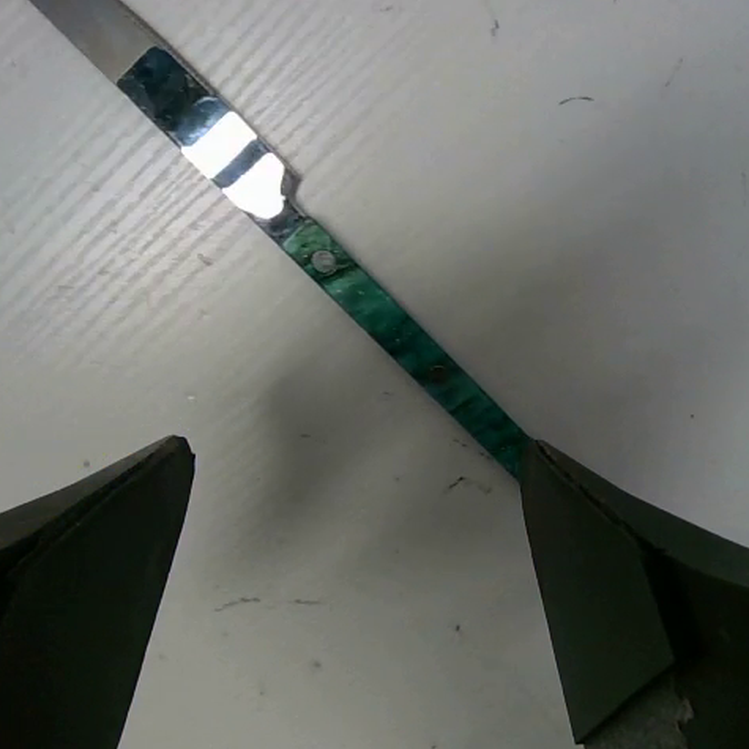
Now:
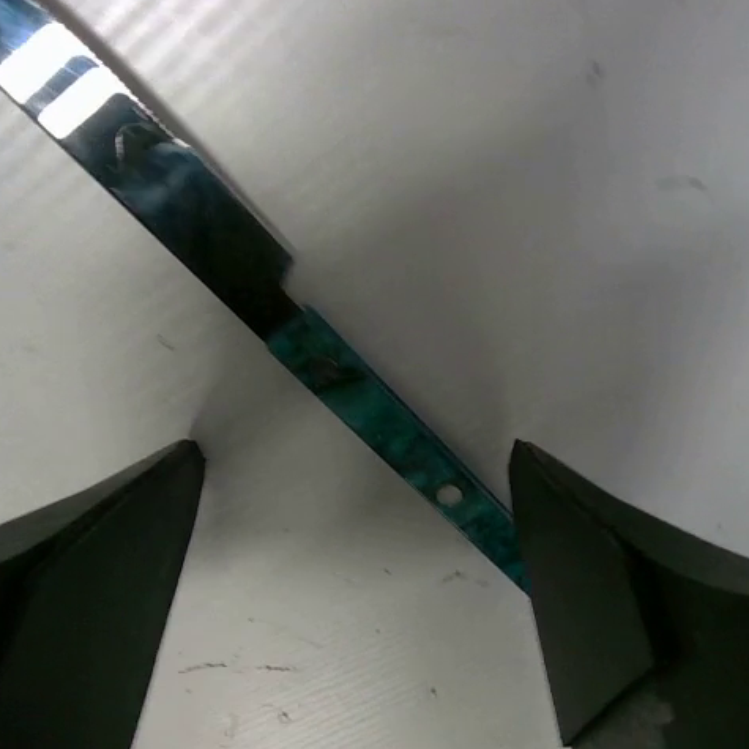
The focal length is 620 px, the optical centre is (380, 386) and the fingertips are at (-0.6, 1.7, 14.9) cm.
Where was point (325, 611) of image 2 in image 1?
[345, 525]
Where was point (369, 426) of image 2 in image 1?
[363, 312]
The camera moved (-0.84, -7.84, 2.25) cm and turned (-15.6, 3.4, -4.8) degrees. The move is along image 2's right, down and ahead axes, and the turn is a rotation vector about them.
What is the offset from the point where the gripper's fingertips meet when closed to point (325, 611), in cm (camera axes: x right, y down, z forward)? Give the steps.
Same point in image 1: (345, 525)
Lens distortion: small
Corrected for the turn = (345, 525) rotated by (15.6, -3.4, 4.8) degrees = (305, 349)
Parallax in y = 349 - 611 = -262 px
Pixels from centre = 349 - 386 = -37 px
Depth = (focal length · move down - pixels from centre · move ahead) / parallax = (620 · (-7.84) - (-37) · 2.25) / (-262) = (-4860.8 - (-83.25)) / (-262) = -4777.55 / (-262) = 18.2 cm
Right of the camera = (x - centre x) · depth / focal length = (325 - 380) · 18.2 / 620 = -1.6 cm
Down from the camera = (y - centre y) · depth / focal length = (611 - 386) · 18.2 / 620 = 6.6 cm
From the fingertips = (right, down, depth) - fingertips = (-1.6, 6.6, 18.2) - (-0.6, 1.7, 14.9) = (-1.0, 4.9, 3.3) cm
Between the fingers? no
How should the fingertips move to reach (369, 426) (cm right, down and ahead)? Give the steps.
Same point in image 1: (363, 312)
Lens distortion: small
Corrected for the turn = (363, 312) rotated by (15.6, -3.4, 4.8) degrees = (337, 127)
Parallax in y = 127 - 426 = -299 px
Pixels from centre = 127 - 386 = -259 px
Depth = (focal length · move down - pixels from centre · move ahead) / parallax = (620 · (-7.84) - (-259) · 2.25) / (-299) = (-4860.8 - (-582.75)) / (-299) = -4278.05 / (-299) = 14.3 cm
Right of the camera = (x - centre x) · depth / focal length = (369 - 380) · 14.3 / 620 = -0.3 cm
Down from the camera = (y - centre y) · depth / focal length = (426 - 386) · 14.3 / 620 = 0.9 cm
From the fingertips = (right, down, depth) - fingertips = (-0.3, 0.9, 14.3) - (-0.6, 1.7, 14.9) = (0.3, -0.8, -0.6) cm
Between the fingers? yes
